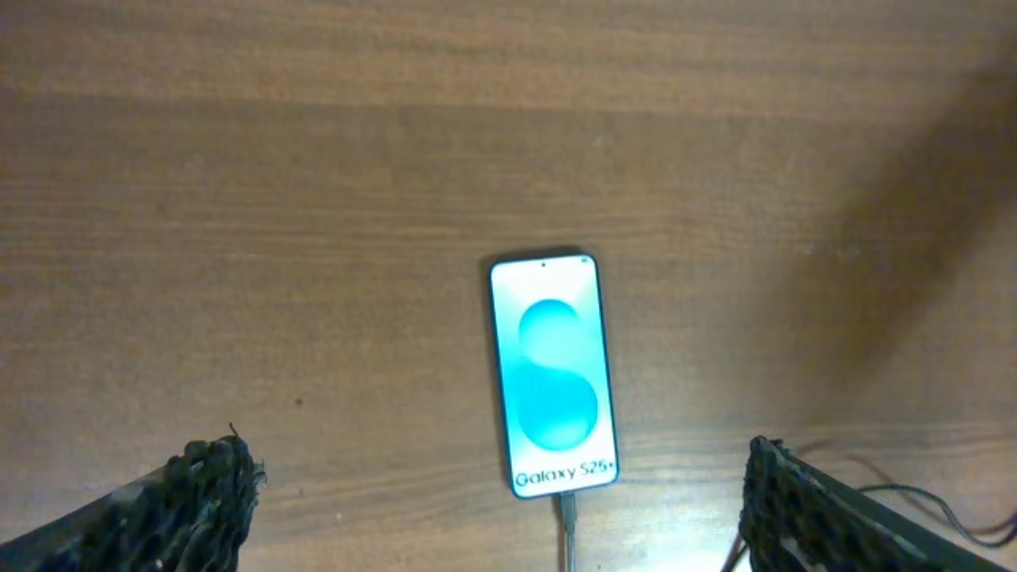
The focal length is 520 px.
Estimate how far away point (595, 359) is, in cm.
35.2
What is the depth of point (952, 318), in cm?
41.9
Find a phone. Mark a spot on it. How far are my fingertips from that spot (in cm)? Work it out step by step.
Where the fingertips would meet: pixel (504, 470), depth ≈ 9.5 cm
Phone: pixel (545, 288), depth ≈ 34.7 cm
Forward = object depth - fingertip depth = 34.7 - 9.5 = 25.2 cm
Right of the fingertips ≈ 2.5 cm
Down from the fingertips ≈ -3.3 cm
Distance = sqrt(forward^2 + right^2 + down^2) = sqrt(25.2^2 + 2.5^2 + (-3.3)^2) = 25.5 cm
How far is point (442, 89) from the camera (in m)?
0.349
